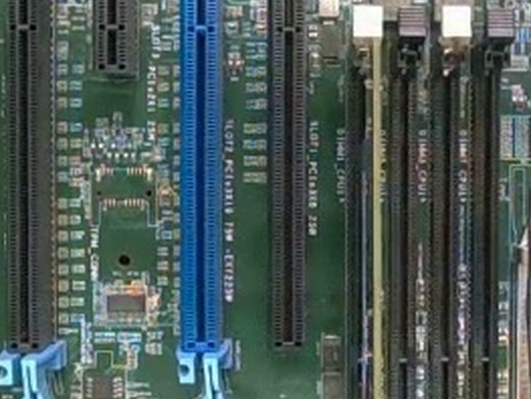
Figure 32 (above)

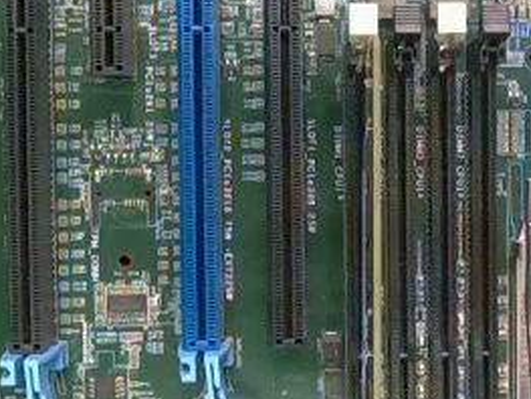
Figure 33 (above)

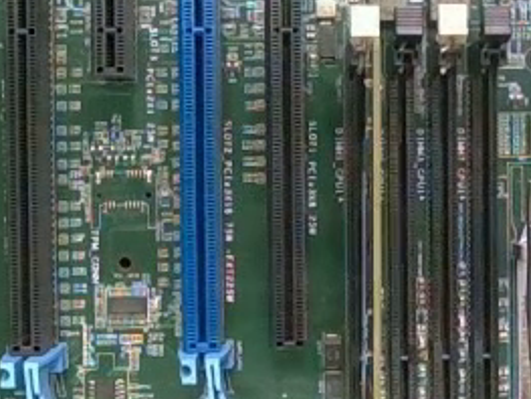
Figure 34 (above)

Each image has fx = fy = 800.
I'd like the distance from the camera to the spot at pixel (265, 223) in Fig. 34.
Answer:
approx. 19.9 cm
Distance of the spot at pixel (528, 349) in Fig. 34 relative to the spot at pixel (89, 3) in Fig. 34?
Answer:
approx. 13.8 cm
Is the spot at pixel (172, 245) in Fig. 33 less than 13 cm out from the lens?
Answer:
no
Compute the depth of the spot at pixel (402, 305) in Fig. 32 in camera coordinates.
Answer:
approx. 19.7 cm
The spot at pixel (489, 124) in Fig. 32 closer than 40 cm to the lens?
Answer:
yes
